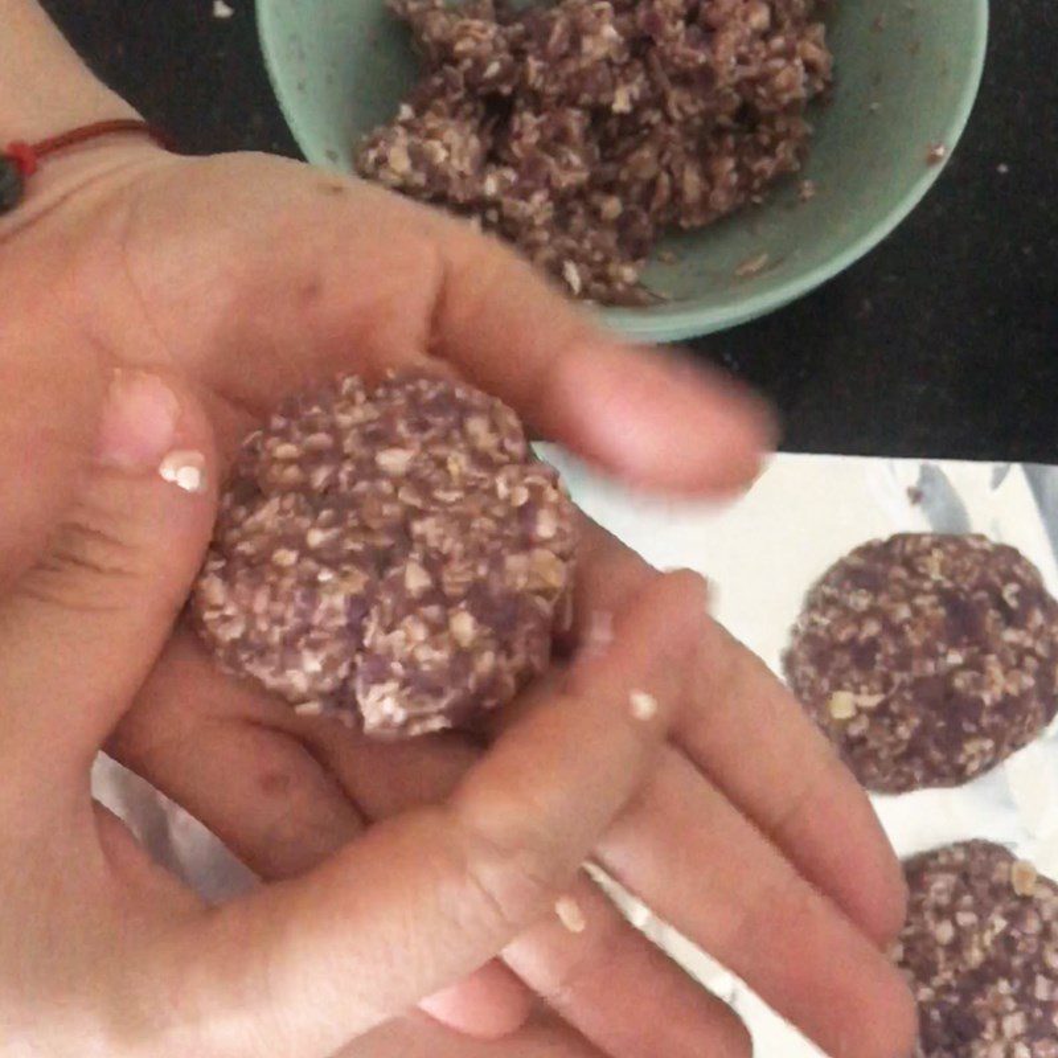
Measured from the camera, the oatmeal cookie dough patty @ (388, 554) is 28.5 cm away.
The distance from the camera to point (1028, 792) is 40.4 cm.
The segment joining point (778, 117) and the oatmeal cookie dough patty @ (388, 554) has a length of 16.1 cm.
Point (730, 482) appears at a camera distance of 30.1 cm.
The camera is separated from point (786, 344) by 42.0 cm.
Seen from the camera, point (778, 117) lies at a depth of 39.5 cm.
